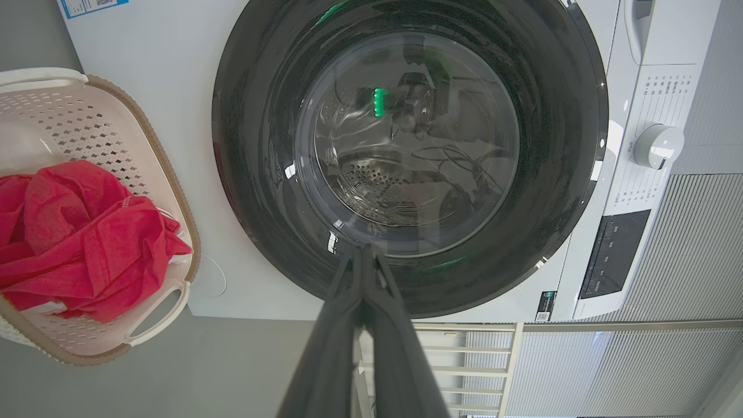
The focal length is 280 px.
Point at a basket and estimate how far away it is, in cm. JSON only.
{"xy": [91, 118], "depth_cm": 32.5}
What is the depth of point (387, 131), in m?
0.362
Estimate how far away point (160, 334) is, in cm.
48.8
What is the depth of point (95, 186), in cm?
33.1
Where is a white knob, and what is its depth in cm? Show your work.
Location: (659, 146)
Edges: (637, 140), (680, 152)
Size in the image = √((680 − 637)² + (152 − 140)²) = 45 px
True size ≈ 4.9 cm
Depth = focal length × true size ÷ size in the image = 280 × 4.9 ÷ 45 = 30.5 cm
